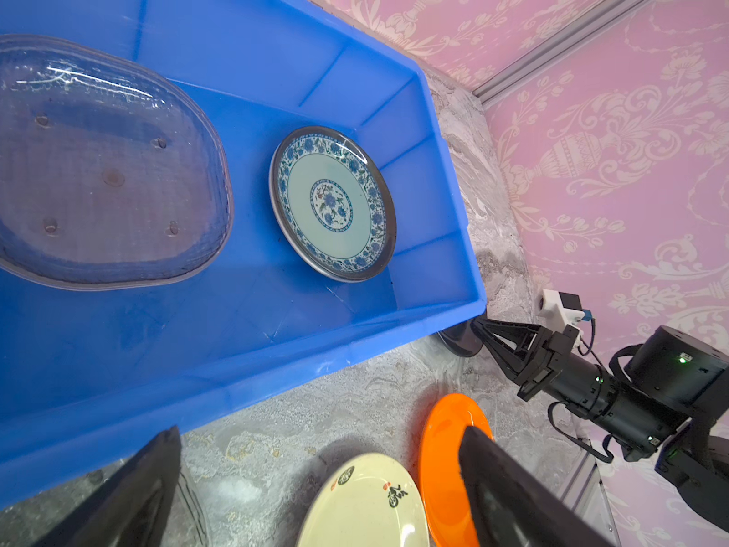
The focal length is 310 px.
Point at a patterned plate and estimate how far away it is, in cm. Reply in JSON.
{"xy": [328, 188], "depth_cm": 31.3}
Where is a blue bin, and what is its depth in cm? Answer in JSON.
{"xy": [36, 380], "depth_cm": 16.4}
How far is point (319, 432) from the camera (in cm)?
26.4
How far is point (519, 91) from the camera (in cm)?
68.0
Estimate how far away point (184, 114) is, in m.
0.226
